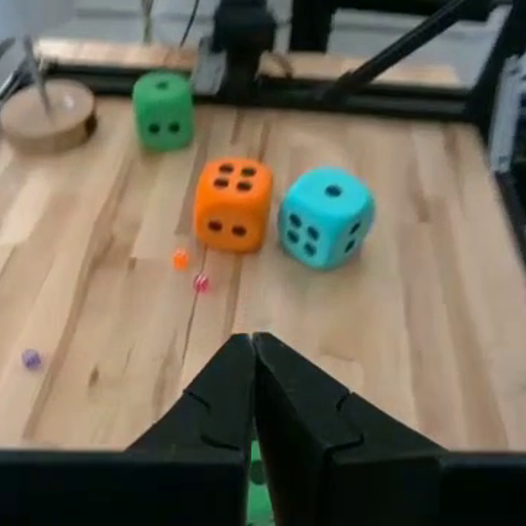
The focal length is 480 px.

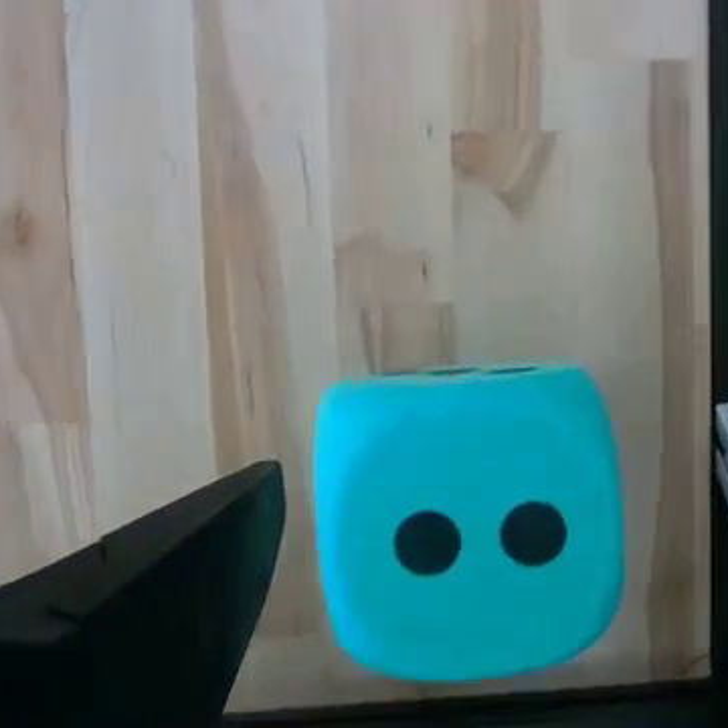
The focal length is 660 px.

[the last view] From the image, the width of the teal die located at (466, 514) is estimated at 8 cm.
